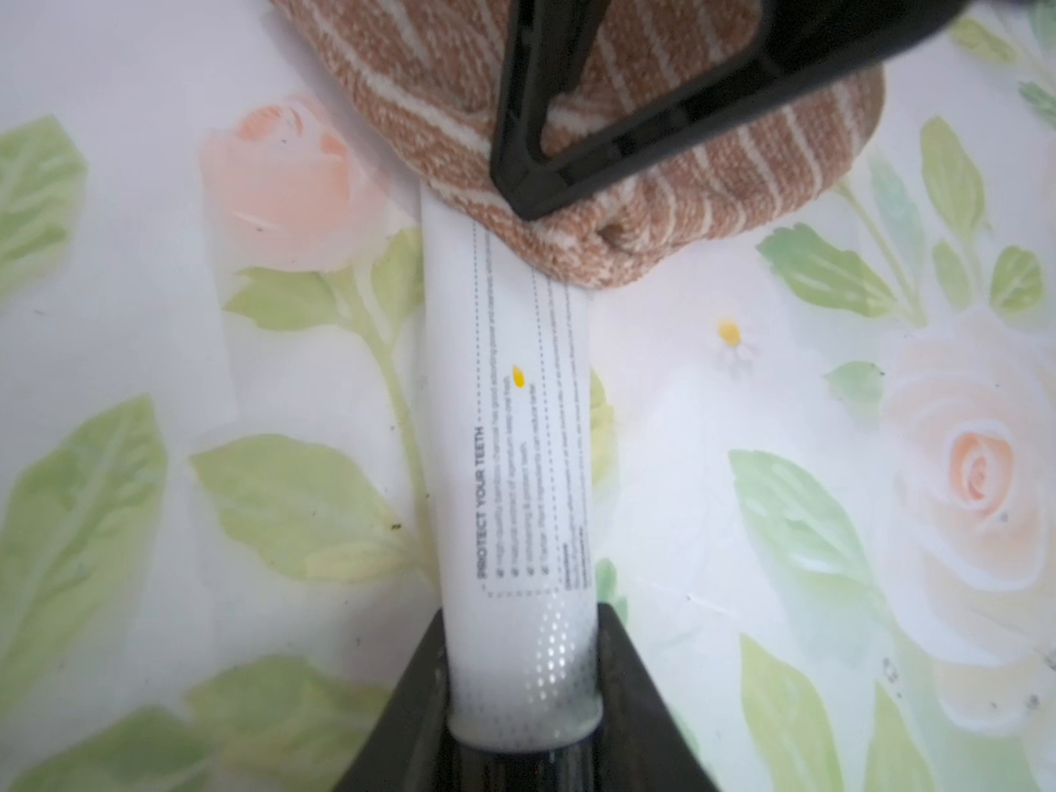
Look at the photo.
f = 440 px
What's the white toothpaste tube at (509, 358)'s width?
A) 1.7 cm
B) 3.5 cm

B

Distance of the white toothpaste tube at (509, 358) relative to the brown-and-white striped cloth at (412, 56)?
A) 7.6 cm
B) 10.7 cm
C) 5.4 cm

A

